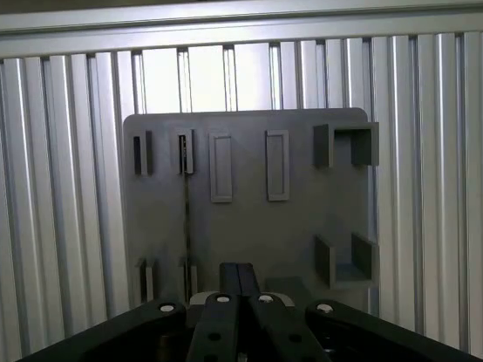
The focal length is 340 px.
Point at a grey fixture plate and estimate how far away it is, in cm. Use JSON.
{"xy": [279, 179], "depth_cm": 28.3}
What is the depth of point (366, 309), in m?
0.299
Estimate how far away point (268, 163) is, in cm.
28.4
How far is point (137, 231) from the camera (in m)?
0.295
